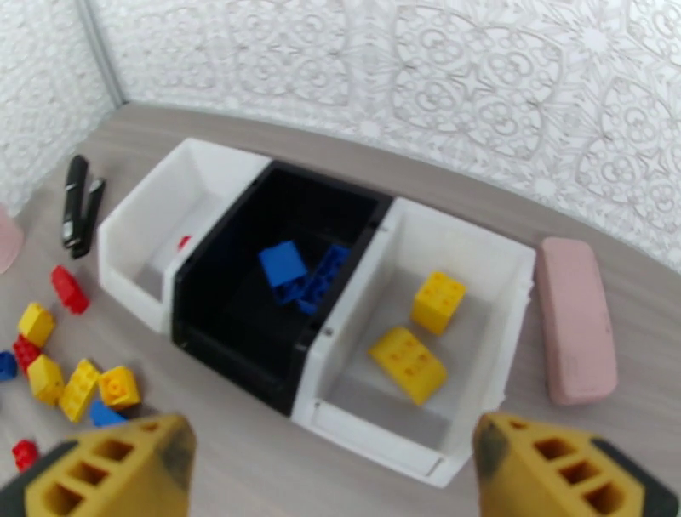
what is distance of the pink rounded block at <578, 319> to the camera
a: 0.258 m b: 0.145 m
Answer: a: 0.258 m
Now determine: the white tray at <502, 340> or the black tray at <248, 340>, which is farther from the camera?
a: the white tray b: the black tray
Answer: b: the black tray
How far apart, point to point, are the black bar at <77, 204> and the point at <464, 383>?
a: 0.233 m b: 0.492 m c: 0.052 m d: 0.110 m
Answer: b: 0.492 m
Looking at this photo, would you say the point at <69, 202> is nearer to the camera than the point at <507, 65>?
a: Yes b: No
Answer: b: No
